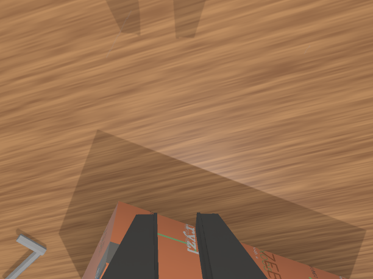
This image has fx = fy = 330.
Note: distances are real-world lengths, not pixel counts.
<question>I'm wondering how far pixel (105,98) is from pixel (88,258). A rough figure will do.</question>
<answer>5 inches.</answer>
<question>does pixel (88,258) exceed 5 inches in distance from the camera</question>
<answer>Yep.</answer>
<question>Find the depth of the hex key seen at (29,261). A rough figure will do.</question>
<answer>8 inches.</answer>
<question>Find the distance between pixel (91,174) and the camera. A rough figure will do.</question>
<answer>7 inches.</answer>
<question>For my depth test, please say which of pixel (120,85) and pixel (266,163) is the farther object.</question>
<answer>Pixel (266,163).</answer>
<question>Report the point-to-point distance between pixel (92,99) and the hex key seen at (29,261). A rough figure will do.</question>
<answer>5 inches.</answer>
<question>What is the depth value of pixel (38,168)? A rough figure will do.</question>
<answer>7 inches.</answer>
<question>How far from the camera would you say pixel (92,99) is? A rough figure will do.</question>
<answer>6 inches.</answer>
